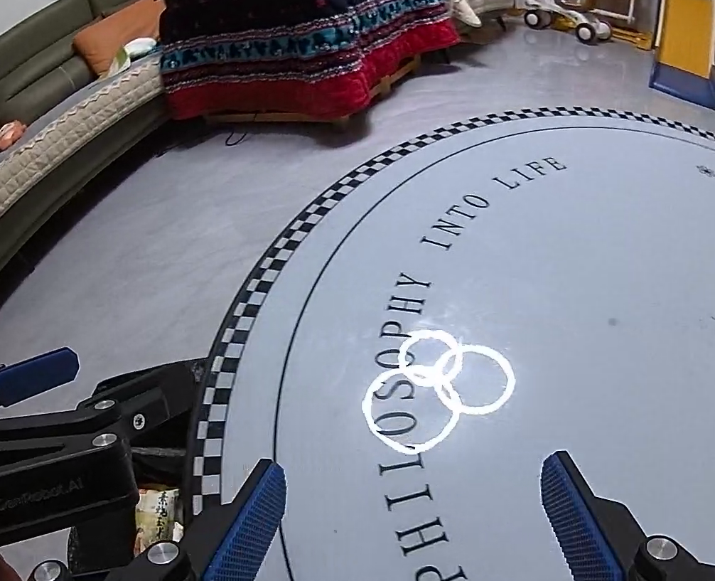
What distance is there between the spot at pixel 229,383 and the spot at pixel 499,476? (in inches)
about 6.9 in

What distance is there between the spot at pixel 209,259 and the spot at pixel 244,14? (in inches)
about 33.0 in

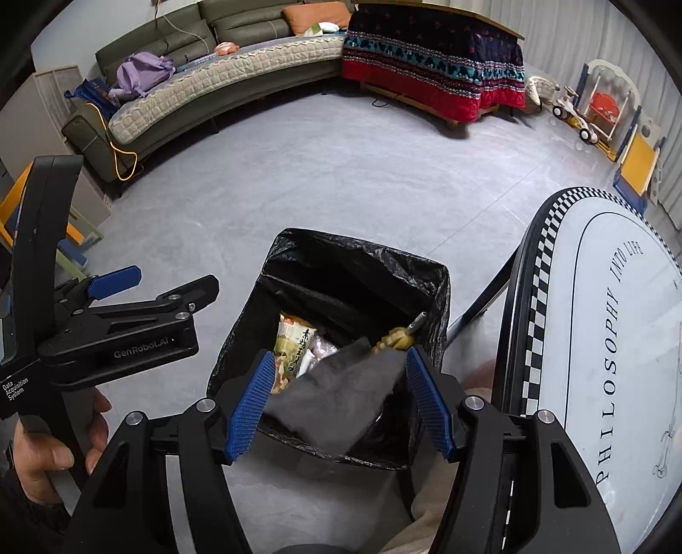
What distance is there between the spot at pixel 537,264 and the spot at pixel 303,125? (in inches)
about 49.7 in

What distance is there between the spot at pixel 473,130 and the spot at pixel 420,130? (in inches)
about 13.8 in

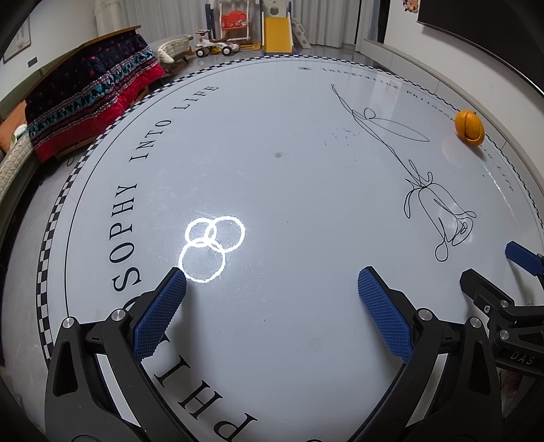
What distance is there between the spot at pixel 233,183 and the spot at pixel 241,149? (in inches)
about 1.7 in

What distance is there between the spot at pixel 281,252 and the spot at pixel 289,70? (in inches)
about 14.2 in

